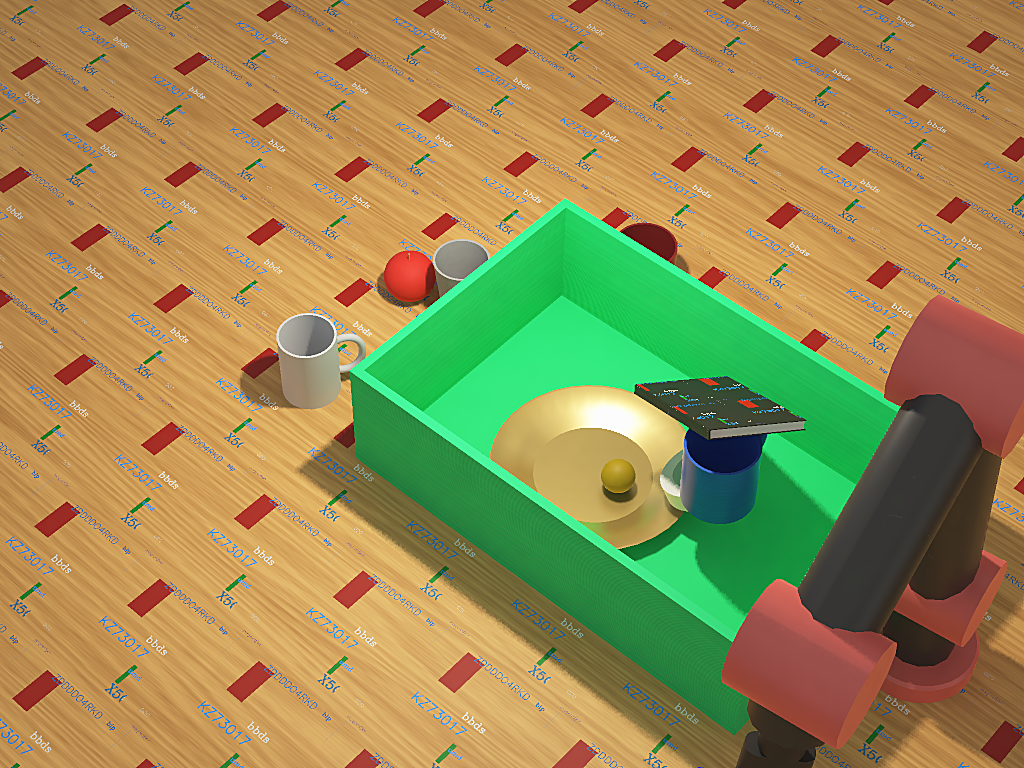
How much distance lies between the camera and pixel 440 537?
235.7 cm

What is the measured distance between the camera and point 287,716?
2.19m

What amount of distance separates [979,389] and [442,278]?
3.237 feet

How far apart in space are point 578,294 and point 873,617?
3.245 ft

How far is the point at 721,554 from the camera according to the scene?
7.686ft

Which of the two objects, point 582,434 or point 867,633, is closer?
point 867,633

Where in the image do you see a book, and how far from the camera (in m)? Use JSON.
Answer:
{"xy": [719, 407], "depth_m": 2.234}

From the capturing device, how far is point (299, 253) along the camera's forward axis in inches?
105.06

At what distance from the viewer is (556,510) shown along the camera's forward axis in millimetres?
2175

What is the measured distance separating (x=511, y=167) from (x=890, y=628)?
941 mm

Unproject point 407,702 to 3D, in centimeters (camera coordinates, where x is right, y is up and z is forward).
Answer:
(-12.0, -36.6, 220.6)

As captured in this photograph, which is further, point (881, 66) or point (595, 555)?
point (881, 66)

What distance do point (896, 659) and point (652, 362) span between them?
0.54m

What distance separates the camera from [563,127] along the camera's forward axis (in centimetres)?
284.4

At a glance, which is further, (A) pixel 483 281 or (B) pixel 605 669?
(A) pixel 483 281

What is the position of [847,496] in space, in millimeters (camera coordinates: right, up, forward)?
(420, -141, 2403)

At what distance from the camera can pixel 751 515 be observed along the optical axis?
2.38m

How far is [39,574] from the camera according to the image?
231.4cm
